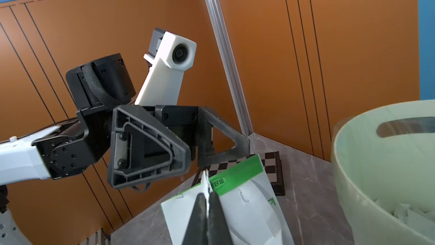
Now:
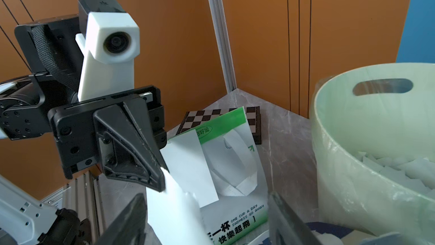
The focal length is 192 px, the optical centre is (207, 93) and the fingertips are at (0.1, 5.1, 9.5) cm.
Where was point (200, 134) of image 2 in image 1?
[215, 186]
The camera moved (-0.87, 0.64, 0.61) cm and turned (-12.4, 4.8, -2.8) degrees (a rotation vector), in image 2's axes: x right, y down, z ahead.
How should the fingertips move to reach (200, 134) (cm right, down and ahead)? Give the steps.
Same point in image 1: (215, 186)
Lens distortion: small
Without the rotation = (215, 186) rotated by (12.4, -4.8, 2.8) degrees = (196, 139)
Shift in y = 139 - 134 = 5 px, too small to triangulate
Depth ~ 36.1 cm
Right of the camera ~ -1.3 cm
Down from the camera ~ 7.2 cm
Offset = (right, down, depth) - fingertips = (-1.3, 7.2, 36.1) - (0.1, 5.1, 9.5) = (-1.4, 2.1, 26.6) cm
Between the fingers? no
